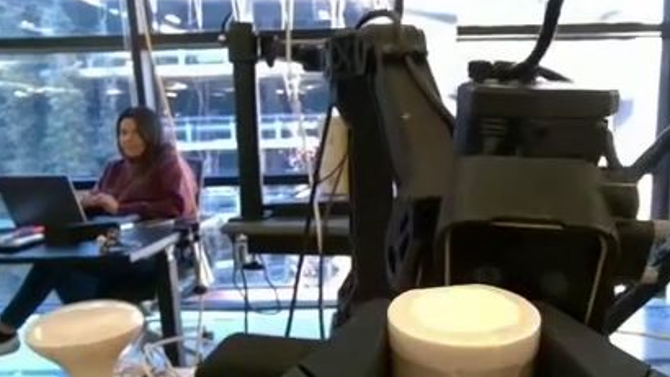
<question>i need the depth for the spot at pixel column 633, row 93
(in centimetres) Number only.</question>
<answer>299.6</answer>
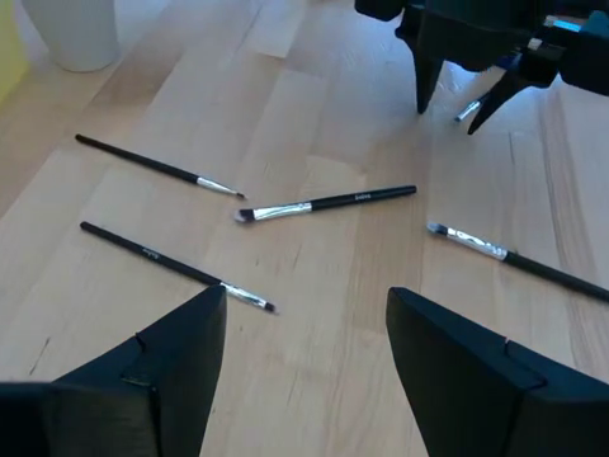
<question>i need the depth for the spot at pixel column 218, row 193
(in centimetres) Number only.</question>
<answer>29.3</answer>
